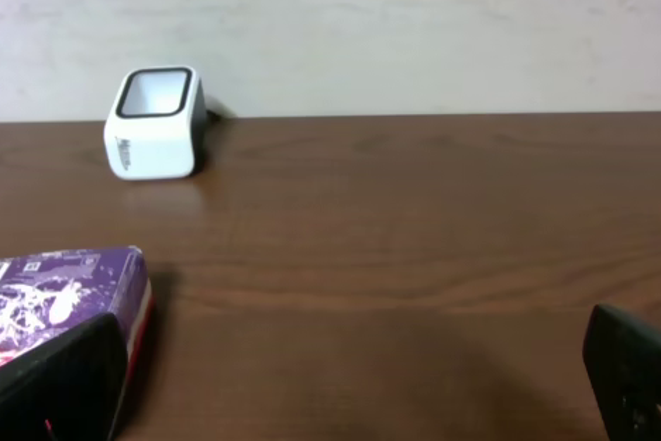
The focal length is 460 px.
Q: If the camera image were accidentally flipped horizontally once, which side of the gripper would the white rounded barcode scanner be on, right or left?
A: right
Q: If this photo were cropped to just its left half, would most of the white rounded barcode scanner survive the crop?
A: yes
